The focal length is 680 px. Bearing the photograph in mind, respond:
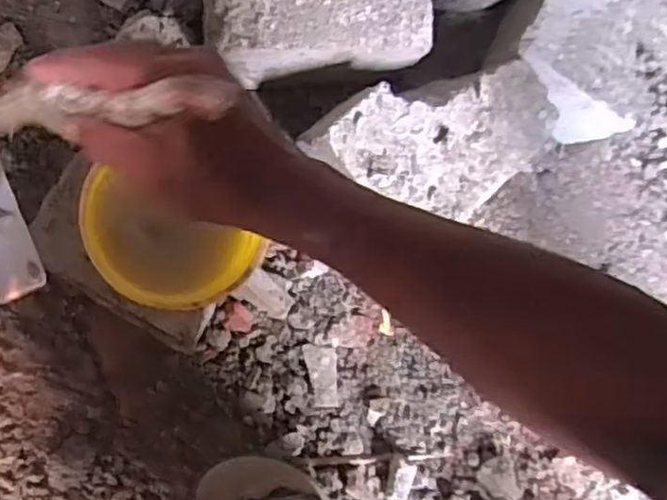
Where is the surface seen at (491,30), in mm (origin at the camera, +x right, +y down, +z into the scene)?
(144, -216, 727)

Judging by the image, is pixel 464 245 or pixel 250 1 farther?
pixel 250 1

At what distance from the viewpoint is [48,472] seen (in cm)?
57.8

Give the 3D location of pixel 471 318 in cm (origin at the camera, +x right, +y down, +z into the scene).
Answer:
(6.3, 3.4, 36.3)

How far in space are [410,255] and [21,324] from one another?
15.54 inches

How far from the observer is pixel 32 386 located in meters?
0.582

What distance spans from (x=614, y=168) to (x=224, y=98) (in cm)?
59.2

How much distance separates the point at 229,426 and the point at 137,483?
10.0 cm

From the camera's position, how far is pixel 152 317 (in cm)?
54.8

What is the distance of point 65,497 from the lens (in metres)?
0.574

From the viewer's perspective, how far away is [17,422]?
1.885 feet

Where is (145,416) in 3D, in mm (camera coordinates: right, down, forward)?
(-175, 154, 600)

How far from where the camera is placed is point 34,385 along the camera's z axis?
58.4 cm

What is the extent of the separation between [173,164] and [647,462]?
0.815 feet

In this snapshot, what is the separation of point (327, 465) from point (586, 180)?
38.2 centimetres

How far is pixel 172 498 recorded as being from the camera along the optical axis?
59.7 cm

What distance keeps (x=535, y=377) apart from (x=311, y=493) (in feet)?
1.014

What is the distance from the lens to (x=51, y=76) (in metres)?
0.320

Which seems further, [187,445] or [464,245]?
[187,445]

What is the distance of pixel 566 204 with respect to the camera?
0.746 meters
